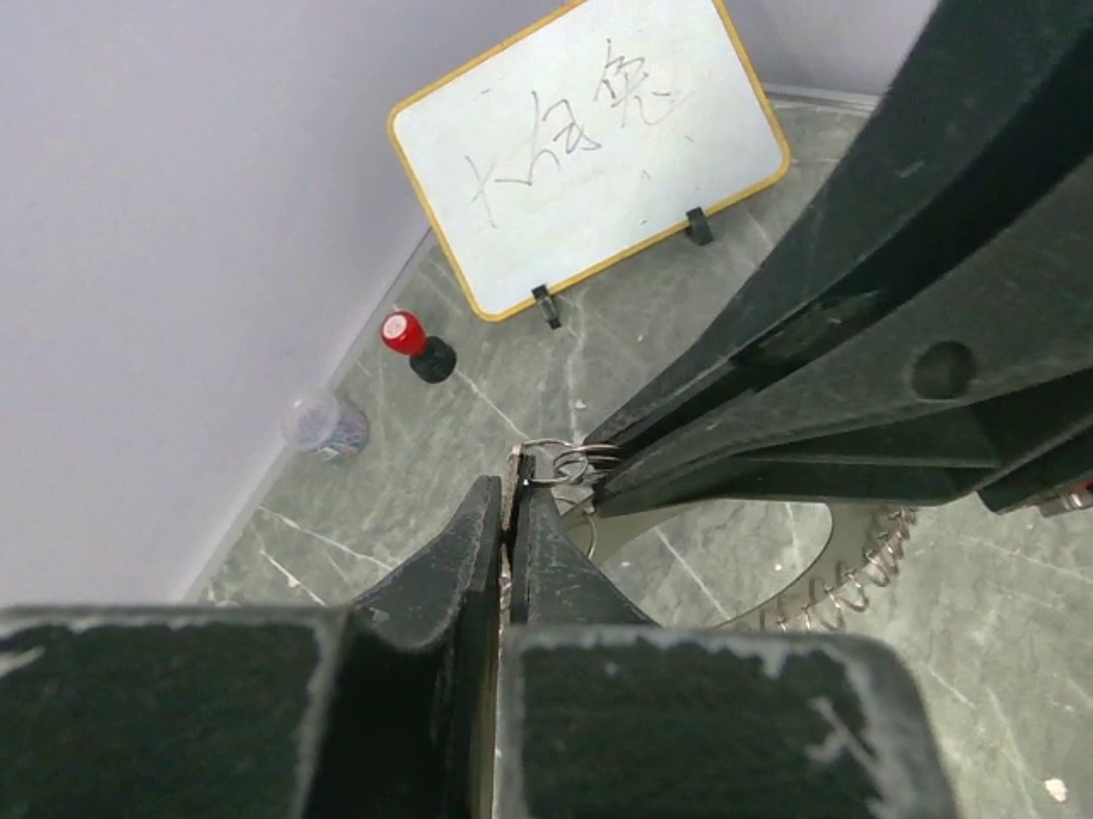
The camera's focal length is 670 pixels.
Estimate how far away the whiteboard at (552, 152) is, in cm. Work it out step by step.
Real span: about 29.7 cm
Edges: (428, 215), (745, 57)
Span in the image = sqrt((745 - 428)^2 + (215 - 57)^2) = 354 px
Depth = focal length * real span / span in the image = 670 * 29.7 / 354 = 56.2 cm
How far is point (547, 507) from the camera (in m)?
0.12
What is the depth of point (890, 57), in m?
0.57
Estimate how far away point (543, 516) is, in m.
0.12
